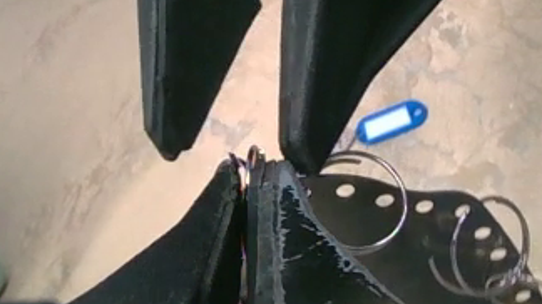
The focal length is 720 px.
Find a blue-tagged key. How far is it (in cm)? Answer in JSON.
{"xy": [402, 116], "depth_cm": 47.1}
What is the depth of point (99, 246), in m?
0.510
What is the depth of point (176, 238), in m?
0.106
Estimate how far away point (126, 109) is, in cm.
60.3
